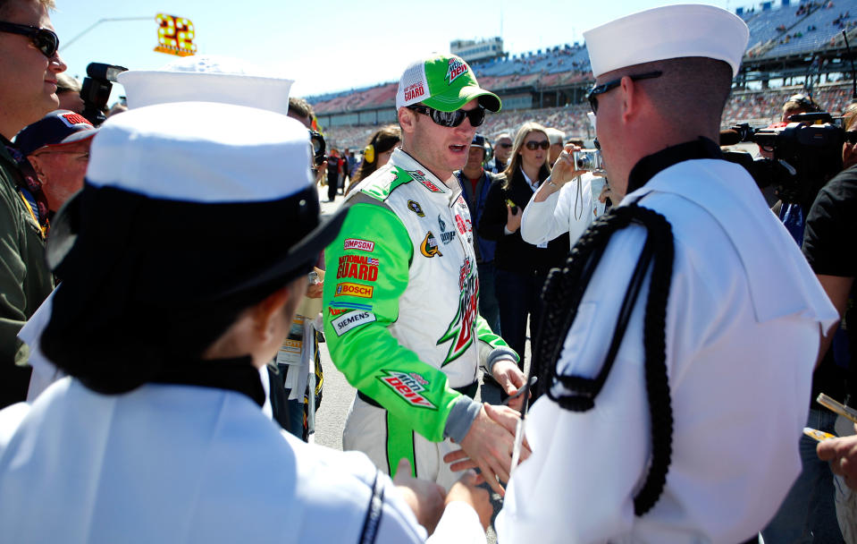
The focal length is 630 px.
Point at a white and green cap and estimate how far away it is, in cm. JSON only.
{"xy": [442, 85], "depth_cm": 140.7}
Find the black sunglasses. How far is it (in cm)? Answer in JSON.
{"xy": [614, 85], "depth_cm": 92.9}
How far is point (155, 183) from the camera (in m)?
0.593
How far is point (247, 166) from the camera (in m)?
0.614
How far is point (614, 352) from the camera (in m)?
0.739
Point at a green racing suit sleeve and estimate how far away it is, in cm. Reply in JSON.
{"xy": [370, 319], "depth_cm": 116.5}
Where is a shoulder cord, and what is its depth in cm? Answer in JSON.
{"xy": [654, 332], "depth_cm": 73.8}
